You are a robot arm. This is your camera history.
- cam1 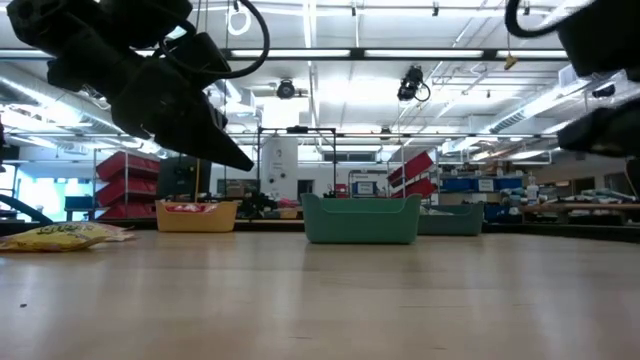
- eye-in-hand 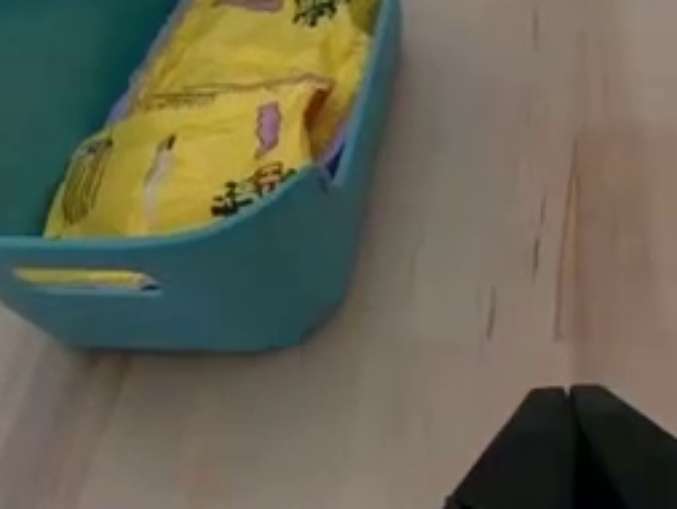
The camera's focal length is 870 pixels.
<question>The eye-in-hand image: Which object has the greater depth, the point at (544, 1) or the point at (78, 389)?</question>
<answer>point at (544, 1)</answer>
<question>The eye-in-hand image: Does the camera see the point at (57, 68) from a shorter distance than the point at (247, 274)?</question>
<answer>no</answer>
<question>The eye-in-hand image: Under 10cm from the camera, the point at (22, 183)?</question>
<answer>no</answer>
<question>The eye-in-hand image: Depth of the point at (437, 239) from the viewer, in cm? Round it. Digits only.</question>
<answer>23</answer>
